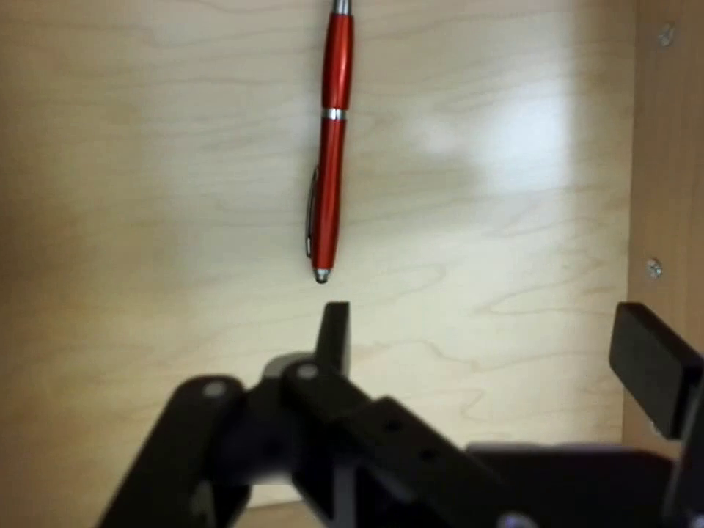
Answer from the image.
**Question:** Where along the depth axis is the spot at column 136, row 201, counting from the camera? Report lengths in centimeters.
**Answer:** Maybe 25.7 centimeters.

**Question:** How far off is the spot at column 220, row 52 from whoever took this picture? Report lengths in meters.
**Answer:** Close to 0.237 meters.

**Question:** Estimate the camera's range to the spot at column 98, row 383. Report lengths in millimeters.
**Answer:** The depth is 287 millimeters.

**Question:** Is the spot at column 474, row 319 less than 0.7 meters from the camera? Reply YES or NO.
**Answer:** YES.

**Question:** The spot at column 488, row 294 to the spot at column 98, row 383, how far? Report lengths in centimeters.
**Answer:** Somewhere around 20.8 centimeters.

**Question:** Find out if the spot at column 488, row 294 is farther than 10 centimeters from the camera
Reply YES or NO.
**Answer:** YES.

